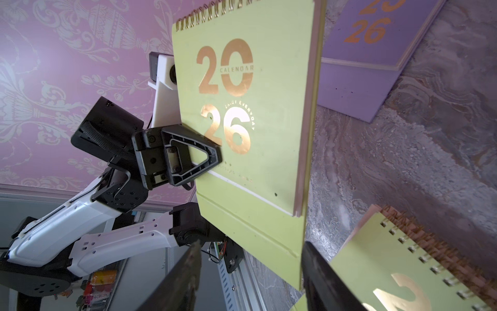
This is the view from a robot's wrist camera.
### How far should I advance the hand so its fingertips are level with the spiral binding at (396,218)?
roughly 75 mm

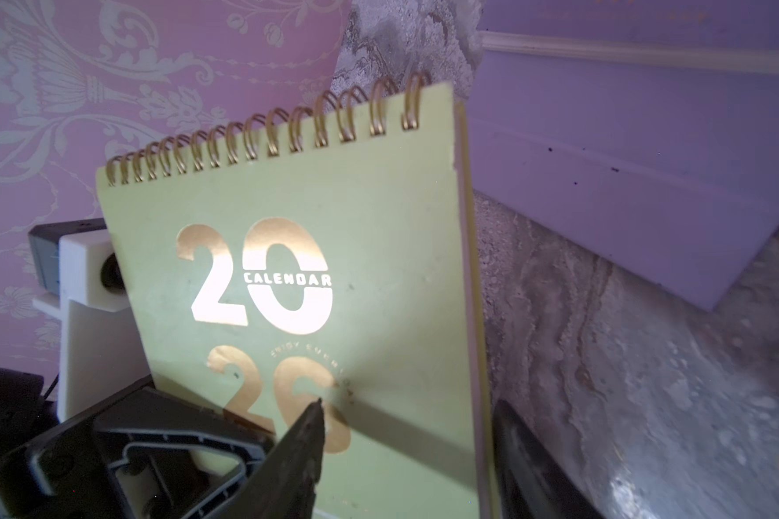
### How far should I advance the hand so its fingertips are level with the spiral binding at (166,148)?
roughly 44 mm

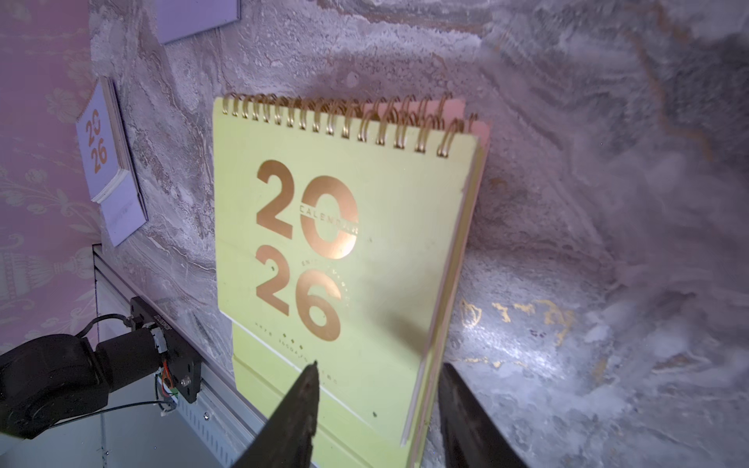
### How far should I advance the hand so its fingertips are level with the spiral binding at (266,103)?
roughly 85 mm

